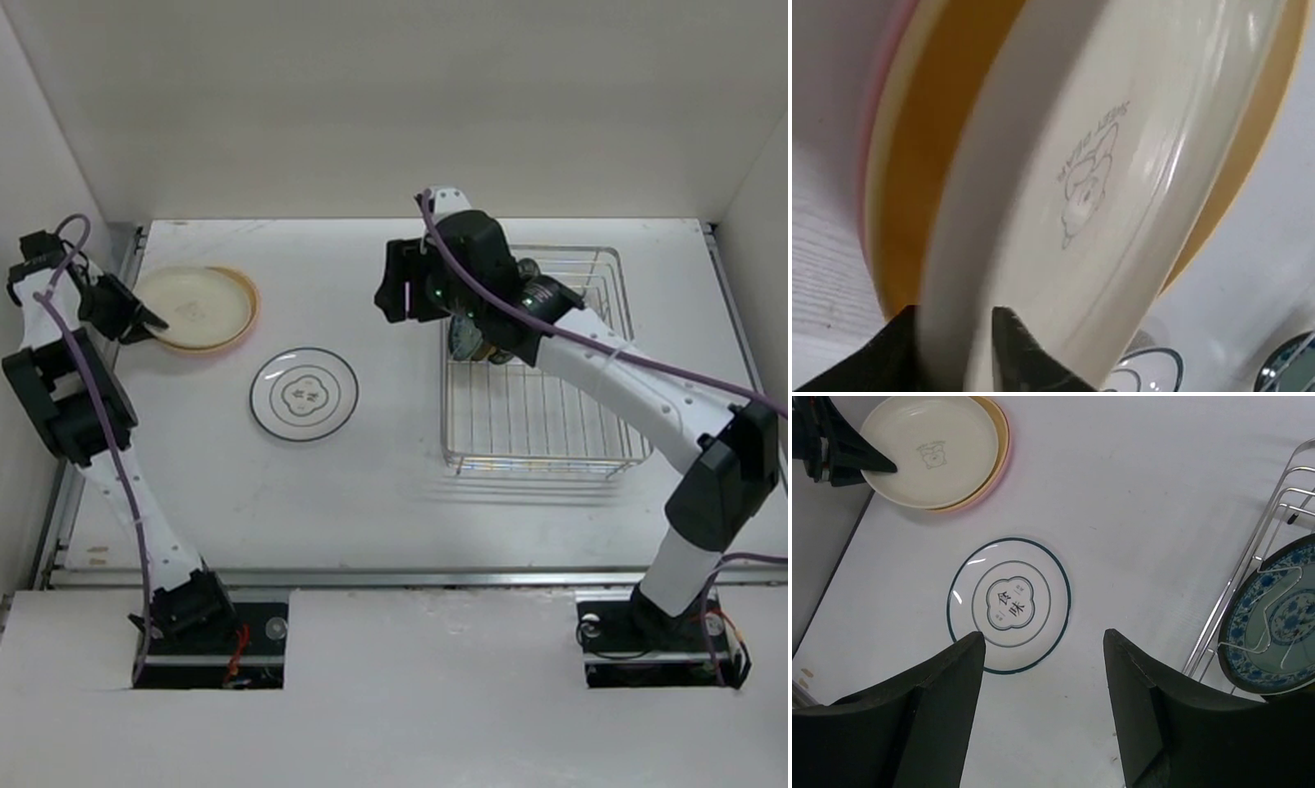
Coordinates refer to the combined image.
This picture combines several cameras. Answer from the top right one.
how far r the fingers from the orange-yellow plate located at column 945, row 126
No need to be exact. 0.05m
